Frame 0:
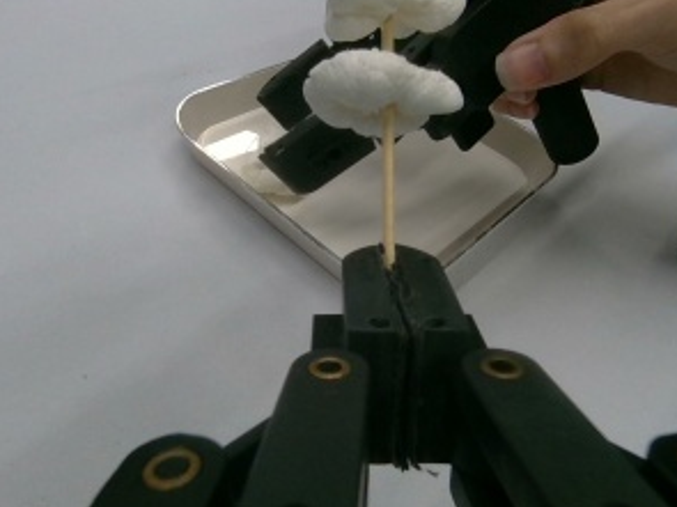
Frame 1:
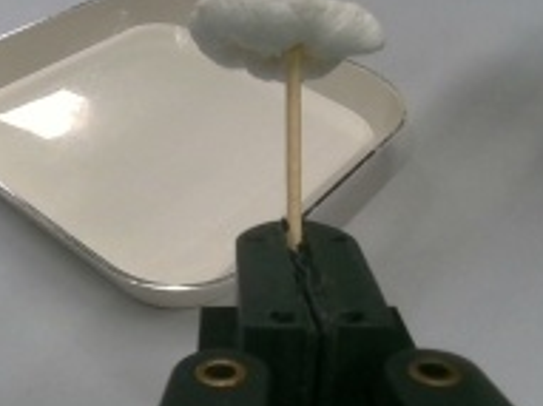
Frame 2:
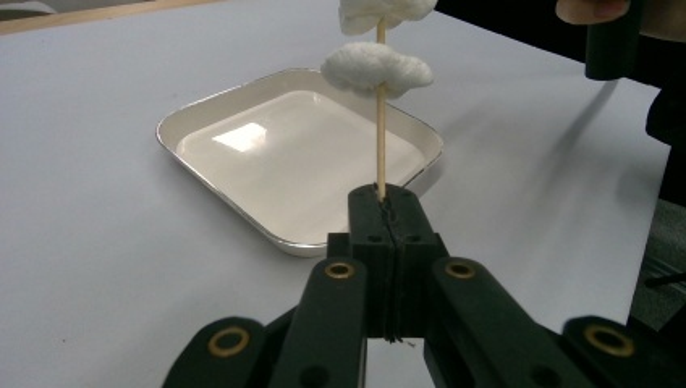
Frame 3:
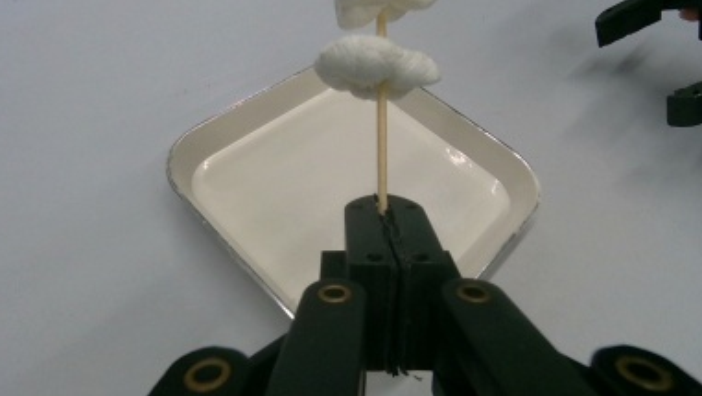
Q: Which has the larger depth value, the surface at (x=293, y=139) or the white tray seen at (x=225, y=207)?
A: surface at (x=293, y=139)
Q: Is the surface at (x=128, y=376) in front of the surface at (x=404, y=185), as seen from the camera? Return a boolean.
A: true
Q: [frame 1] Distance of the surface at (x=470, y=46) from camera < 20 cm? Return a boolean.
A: false
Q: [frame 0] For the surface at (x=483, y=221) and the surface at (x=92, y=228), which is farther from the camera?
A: surface at (x=483, y=221)
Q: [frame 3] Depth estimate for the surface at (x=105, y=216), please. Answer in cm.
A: 18.7
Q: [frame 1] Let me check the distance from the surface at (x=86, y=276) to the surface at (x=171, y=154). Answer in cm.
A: 6.6
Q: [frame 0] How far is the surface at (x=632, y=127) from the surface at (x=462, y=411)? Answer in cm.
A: 32.8
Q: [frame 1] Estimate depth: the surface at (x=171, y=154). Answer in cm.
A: 23.7
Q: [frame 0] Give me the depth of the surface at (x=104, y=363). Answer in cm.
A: 16.1
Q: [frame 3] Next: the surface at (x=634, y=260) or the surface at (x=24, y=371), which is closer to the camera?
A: surface at (x=24, y=371)
